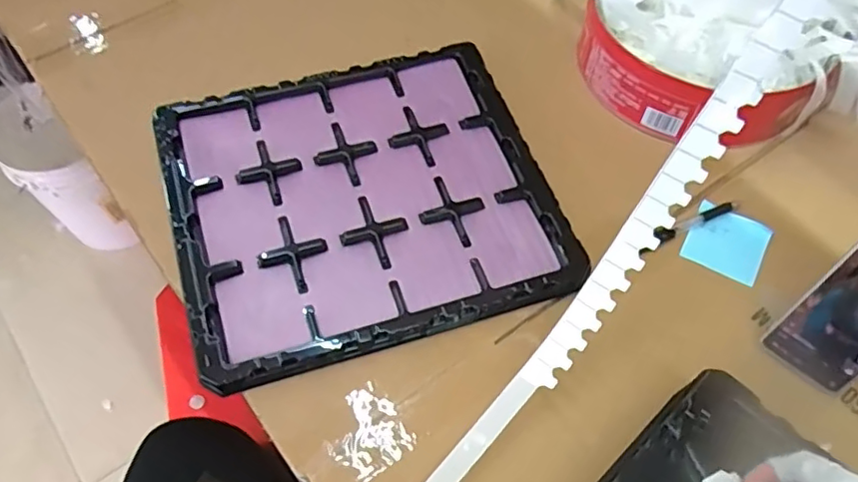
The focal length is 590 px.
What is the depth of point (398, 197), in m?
0.601
